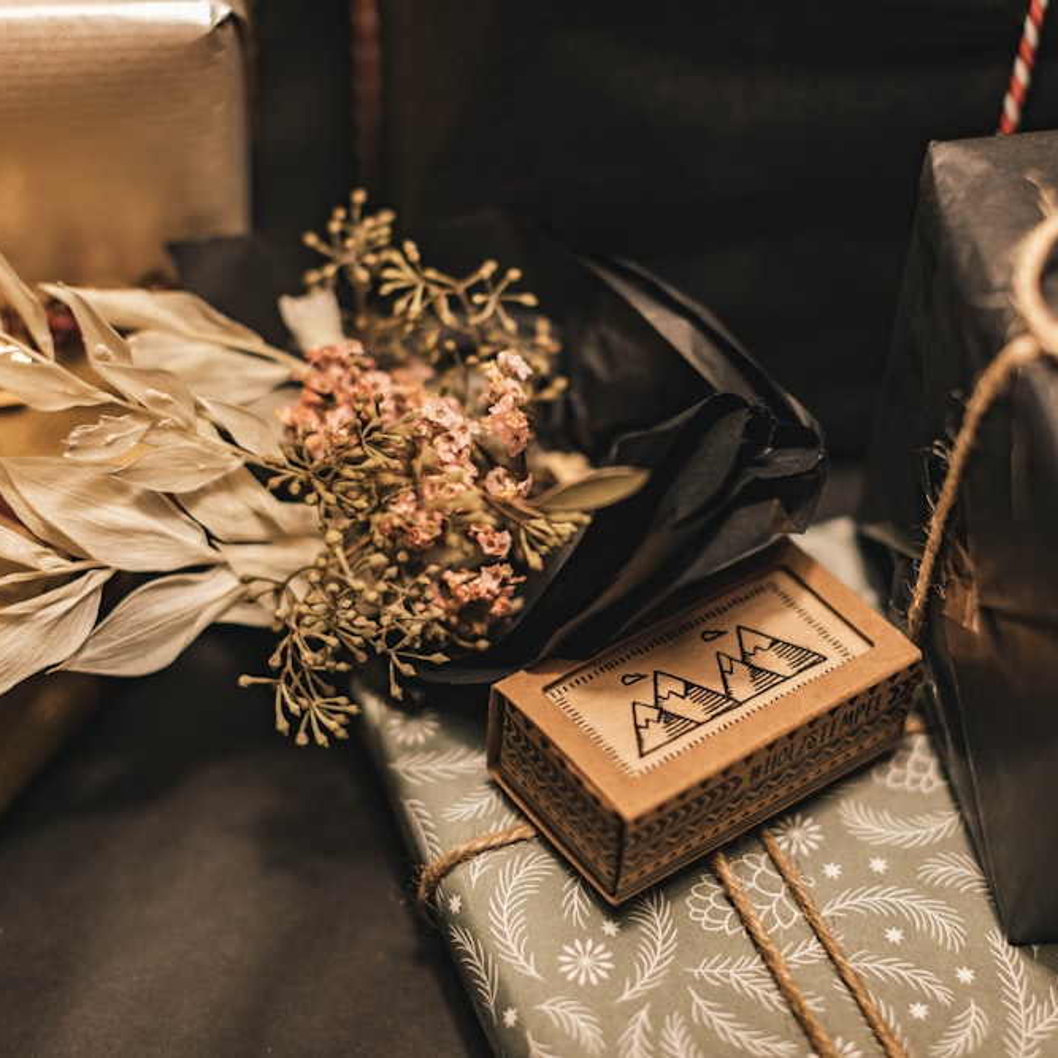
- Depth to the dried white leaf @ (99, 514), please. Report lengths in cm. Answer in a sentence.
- From where the picture was taken, the dried white leaf @ (99, 514) is about 49.1 cm away.
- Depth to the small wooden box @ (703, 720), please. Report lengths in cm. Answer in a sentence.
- From where the picture was taken, the small wooden box @ (703, 720) is about 48.0 cm away.
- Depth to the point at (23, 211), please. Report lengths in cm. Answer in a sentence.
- From where the picture was taken, the point at (23, 211) is about 55.4 cm away.
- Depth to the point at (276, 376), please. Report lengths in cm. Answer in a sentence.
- From where the picture was taken, the point at (276, 376) is about 53.5 cm away.
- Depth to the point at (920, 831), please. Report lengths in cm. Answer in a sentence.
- From where the picture was taken, the point at (920, 831) is about 50.5 cm away.
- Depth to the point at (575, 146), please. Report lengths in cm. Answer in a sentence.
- From where the picture was taken, the point at (575, 146) is about 56.6 cm away.
